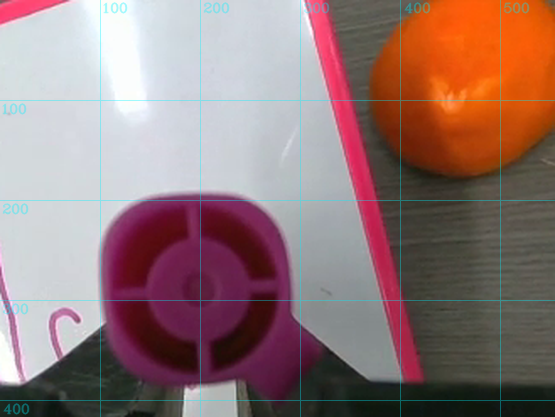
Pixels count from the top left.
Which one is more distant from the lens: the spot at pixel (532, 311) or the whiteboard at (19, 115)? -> spot at pixel (532, 311)
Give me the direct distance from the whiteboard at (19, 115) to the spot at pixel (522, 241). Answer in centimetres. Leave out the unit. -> 20.7
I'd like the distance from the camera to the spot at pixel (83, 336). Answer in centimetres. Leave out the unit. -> 20.9
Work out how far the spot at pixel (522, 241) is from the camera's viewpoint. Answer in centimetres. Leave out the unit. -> 28.6
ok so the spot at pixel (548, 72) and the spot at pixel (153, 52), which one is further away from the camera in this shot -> spot at pixel (548, 72)
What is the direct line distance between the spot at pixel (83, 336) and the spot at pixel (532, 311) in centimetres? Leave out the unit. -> 17.9
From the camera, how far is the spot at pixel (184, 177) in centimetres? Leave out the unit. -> 19.3
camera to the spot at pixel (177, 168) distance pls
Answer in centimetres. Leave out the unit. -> 19.3
